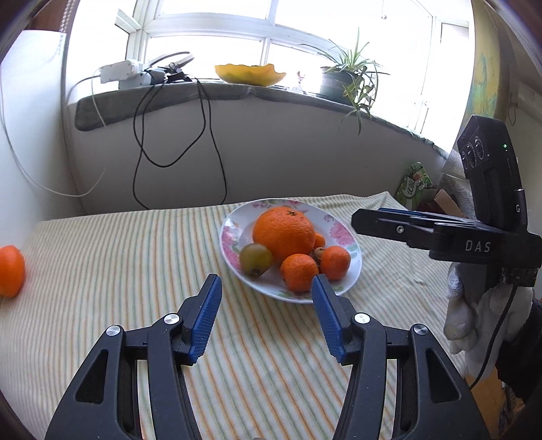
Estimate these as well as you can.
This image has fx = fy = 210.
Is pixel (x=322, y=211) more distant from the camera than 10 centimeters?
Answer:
Yes
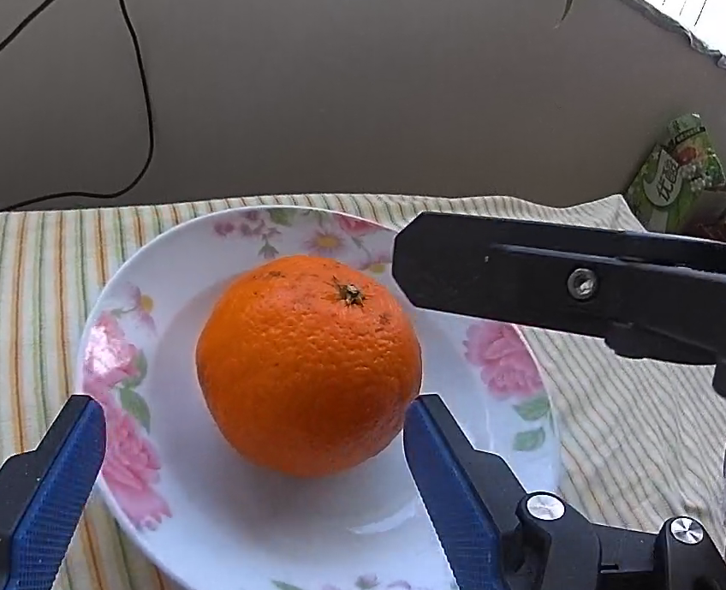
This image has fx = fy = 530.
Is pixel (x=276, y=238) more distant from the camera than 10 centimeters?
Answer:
Yes
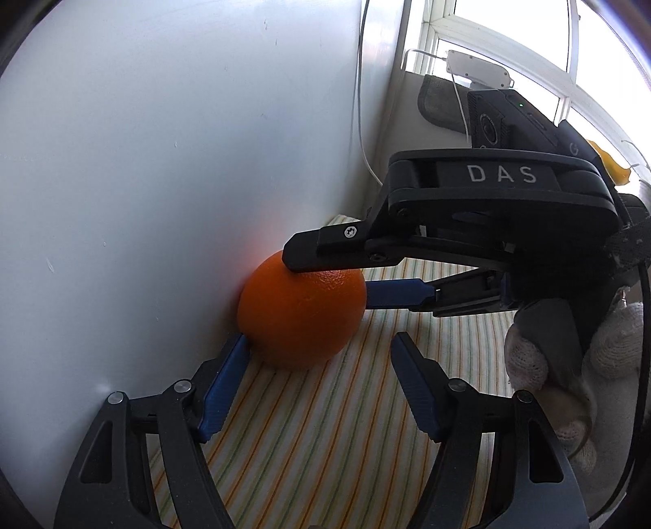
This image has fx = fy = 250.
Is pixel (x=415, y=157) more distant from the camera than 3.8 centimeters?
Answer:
Yes
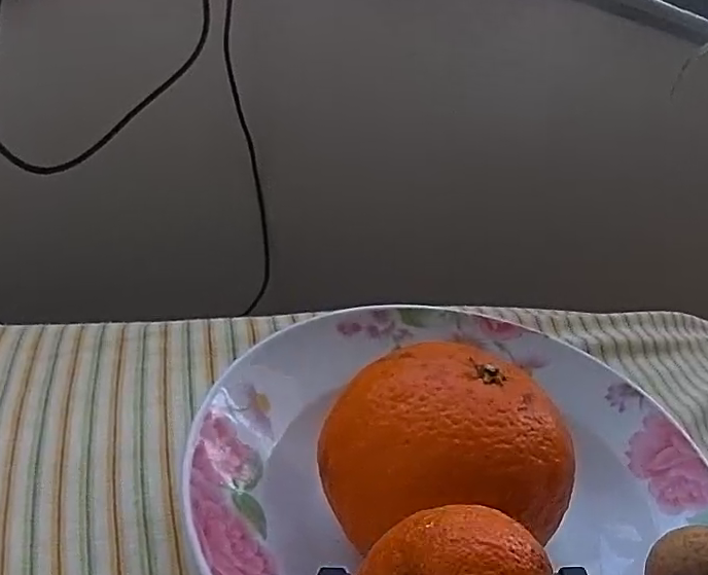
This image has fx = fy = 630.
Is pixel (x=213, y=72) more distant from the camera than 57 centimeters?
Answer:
No
